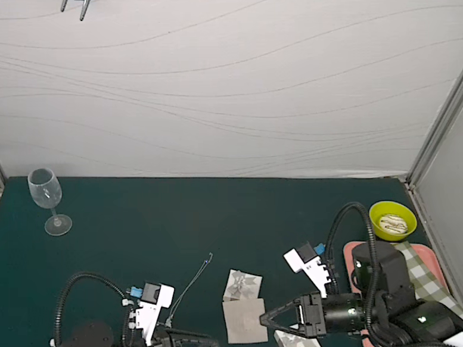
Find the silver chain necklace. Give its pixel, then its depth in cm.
(185, 291), 101.2 cm
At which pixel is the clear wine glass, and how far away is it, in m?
(44, 184), 0.988 m
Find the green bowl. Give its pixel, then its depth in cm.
(390, 221), 110.8 cm
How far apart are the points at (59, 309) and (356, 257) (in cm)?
40.9
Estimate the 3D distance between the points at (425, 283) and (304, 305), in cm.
49.5
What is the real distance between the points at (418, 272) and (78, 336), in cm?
82.6
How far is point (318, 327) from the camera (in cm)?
62.4
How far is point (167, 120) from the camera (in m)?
1.116
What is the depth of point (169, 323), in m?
0.959
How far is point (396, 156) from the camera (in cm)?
121.7
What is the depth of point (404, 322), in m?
0.564
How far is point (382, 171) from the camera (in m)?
1.278
